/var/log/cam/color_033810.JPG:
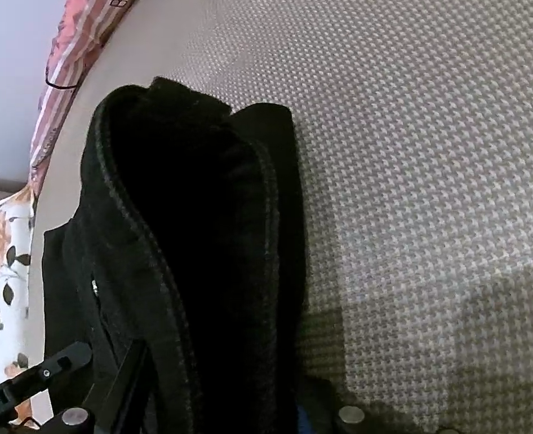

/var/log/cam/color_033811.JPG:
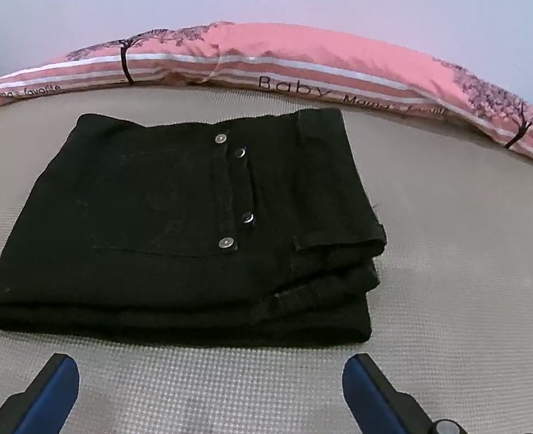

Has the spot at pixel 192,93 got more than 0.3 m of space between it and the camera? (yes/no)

yes

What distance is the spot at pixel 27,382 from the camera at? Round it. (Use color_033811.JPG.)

Estimated at 0.16 m.

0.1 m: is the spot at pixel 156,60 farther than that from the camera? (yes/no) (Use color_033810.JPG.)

yes

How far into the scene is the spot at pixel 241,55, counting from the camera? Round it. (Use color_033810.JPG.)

It's about 0.17 m away.

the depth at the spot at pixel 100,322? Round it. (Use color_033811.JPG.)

Depth: 0.18 m.

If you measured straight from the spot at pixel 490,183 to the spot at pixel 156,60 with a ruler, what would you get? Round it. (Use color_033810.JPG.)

0.27 m

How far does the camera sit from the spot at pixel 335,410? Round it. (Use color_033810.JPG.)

About 0.08 m.

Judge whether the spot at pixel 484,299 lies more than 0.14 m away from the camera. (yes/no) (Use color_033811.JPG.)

yes

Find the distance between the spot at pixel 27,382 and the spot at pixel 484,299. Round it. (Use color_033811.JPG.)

About 0.35 m, straight-line.

